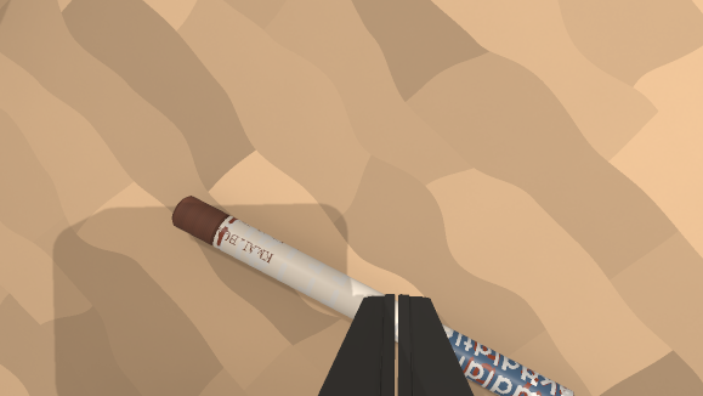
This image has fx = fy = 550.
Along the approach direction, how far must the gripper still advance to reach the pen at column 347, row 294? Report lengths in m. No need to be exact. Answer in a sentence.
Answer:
Depth-wise, along the approach, the pen at column 347, row 294 lies in front of the fingers by 0.03 m.
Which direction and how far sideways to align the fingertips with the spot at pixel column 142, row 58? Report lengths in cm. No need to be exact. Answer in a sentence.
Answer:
Measured sideways from the fingers, the position of the spot at pixel column 142, row 58 is 8 cm to the left.
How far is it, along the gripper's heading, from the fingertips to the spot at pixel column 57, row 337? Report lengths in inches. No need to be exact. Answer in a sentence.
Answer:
Depth-wise, along the approach, the spot at pixel column 57, row 337 lies in front of the fingers by 2 in.
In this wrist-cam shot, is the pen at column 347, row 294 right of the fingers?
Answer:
No
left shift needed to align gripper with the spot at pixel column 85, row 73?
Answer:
Yes
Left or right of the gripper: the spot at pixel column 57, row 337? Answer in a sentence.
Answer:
Relative to my fingers, the spot at pixel column 57, row 337 is on my left.
